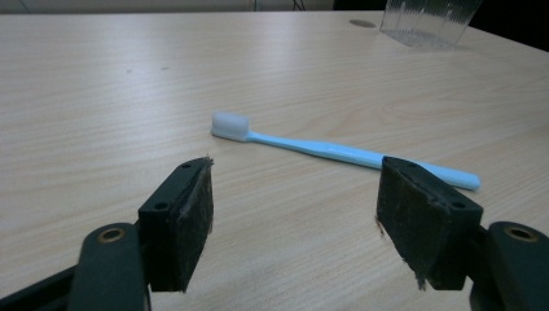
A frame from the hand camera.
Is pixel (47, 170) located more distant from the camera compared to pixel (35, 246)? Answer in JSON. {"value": true}
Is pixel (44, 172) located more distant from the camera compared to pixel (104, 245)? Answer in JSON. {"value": true}
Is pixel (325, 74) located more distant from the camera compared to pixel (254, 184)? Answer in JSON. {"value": true}
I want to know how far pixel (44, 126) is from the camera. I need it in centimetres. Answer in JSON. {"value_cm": 18.9}
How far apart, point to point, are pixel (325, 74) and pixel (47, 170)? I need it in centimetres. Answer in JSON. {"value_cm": 25.6}
